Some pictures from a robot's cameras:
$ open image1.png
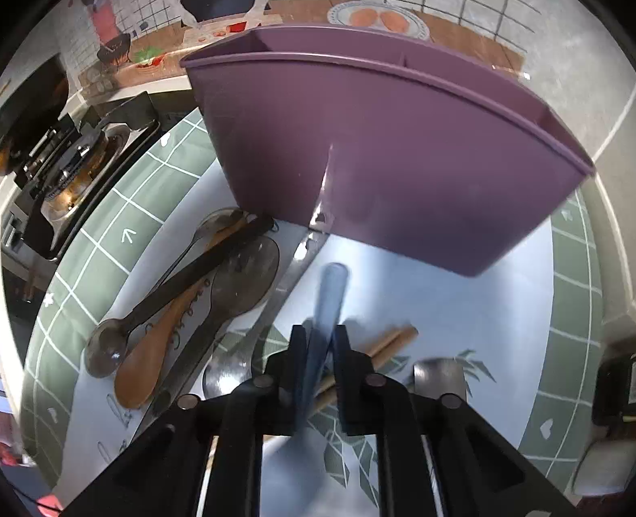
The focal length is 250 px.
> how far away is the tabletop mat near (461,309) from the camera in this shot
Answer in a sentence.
It's 13.1 centimetres away.
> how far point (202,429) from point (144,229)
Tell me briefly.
Around 16.1 centimetres.
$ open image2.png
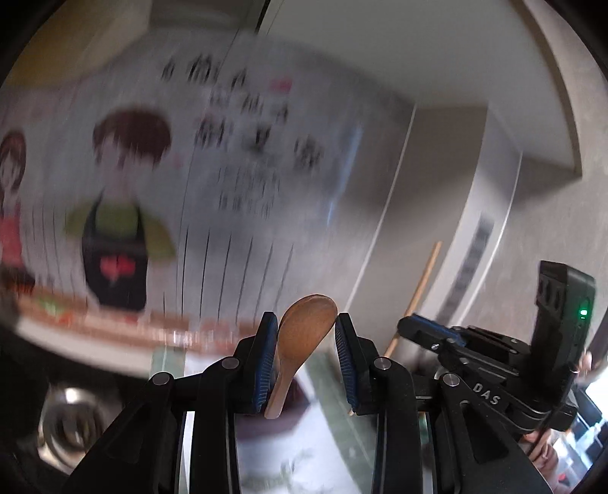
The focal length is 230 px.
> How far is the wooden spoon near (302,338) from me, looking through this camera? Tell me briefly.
Estimated at 11.8 centimetres.
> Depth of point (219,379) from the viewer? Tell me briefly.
6.4 centimetres from the camera.
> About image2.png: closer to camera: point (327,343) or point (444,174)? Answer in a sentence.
Point (444,174) is closest.
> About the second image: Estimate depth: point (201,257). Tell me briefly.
Roughly 40.6 centimetres from the viewpoint.
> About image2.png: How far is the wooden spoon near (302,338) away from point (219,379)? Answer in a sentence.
It's about 6.0 centimetres.
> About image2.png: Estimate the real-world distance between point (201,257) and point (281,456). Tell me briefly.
approx 41.1 centimetres
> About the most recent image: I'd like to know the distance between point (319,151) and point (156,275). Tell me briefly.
About 39.0 centimetres.
